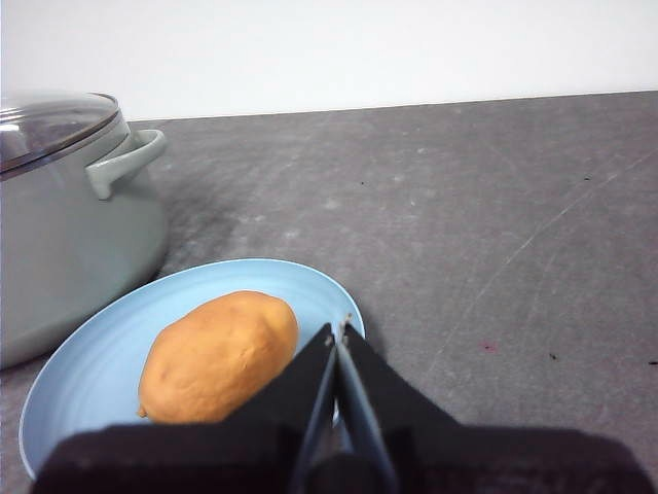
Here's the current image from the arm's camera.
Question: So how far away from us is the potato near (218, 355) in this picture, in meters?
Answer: 0.236 m

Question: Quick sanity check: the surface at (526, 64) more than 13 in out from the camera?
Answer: yes

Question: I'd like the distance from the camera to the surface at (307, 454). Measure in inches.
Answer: 3.2 in

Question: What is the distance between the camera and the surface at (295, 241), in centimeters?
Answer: 42.7 cm

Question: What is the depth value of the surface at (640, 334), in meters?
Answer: 0.277 m

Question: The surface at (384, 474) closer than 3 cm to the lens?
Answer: no

